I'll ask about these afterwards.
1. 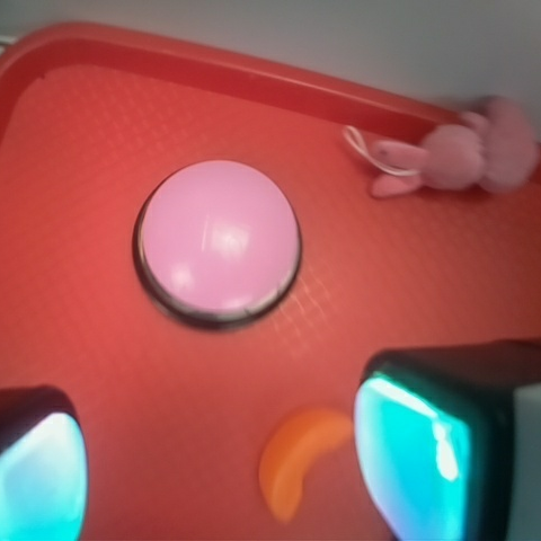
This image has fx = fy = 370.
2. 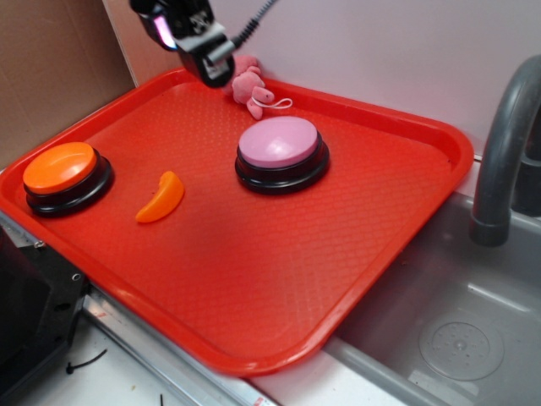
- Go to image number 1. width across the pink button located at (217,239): 7.4 centimetres
